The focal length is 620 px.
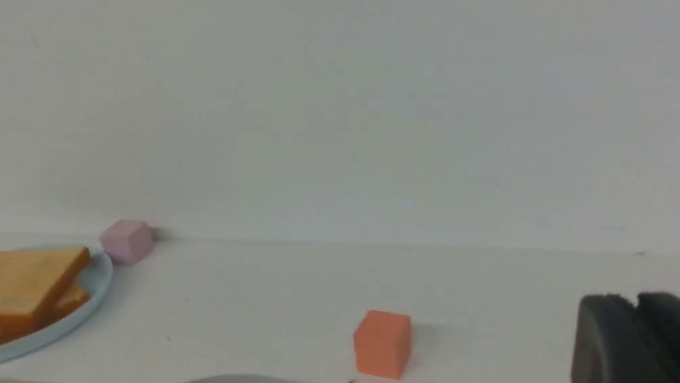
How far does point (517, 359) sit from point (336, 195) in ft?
0.827

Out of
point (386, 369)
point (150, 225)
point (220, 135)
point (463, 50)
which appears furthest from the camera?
point (150, 225)

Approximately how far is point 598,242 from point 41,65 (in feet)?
1.901

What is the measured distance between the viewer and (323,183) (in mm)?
631

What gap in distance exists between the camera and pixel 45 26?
62.2 cm

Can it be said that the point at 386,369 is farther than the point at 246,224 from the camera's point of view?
No

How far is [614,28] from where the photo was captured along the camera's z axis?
0.493 metres

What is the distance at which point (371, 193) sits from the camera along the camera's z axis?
2.045 feet

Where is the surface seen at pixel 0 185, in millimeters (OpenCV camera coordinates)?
(-385, -7, 734)

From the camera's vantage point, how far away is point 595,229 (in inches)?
22.83

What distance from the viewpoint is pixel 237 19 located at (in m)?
0.571

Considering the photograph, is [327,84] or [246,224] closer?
[327,84]

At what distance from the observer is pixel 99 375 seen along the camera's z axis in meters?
0.510

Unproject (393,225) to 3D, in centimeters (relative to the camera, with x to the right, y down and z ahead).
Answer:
(5.6, 3.5, 63.5)

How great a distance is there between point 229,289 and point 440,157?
9.38 inches

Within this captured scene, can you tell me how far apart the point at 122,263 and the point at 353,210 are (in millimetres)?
249

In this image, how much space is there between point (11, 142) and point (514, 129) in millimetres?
534

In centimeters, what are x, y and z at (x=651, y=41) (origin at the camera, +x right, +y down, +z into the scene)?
(25.3, -12.2, 49.0)

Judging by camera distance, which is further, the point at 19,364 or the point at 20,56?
the point at 20,56

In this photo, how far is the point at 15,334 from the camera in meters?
0.549

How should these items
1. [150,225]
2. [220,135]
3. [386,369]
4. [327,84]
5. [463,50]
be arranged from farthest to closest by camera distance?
[150,225]
[220,135]
[327,84]
[463,50]
[386,369]

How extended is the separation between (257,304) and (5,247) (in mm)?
344

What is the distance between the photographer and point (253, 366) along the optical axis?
49.7 centimetres
